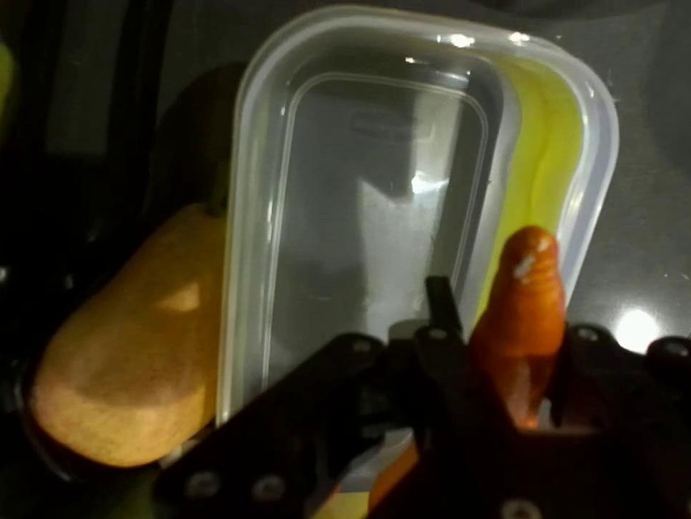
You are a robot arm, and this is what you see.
<question>I'm wondering how far the tan squash located at <138, 346> is from the lunchbox located at <551, 143>.</question>
<answer>~15.8 centimetres.</answer>
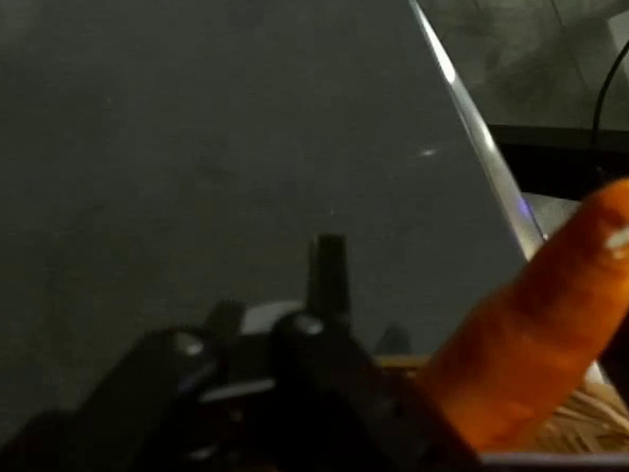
<question>I'm wondering how far the carrot located at <543, 318> is from pixel <360, 388>.</question>
<answer>~4.8 centimetres.</answer>
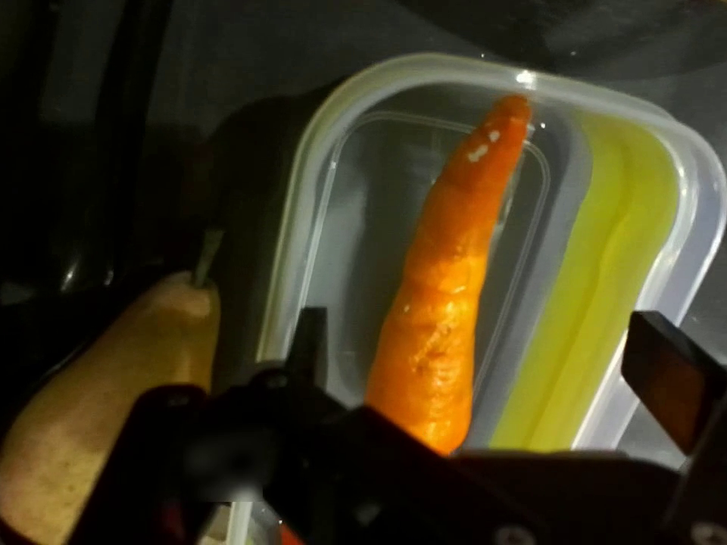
<question>I'm wondering how far the pear located at <111, 409> is from pixel <357, 46>.</question>
<answer>~13.7 centimetres.</answer>
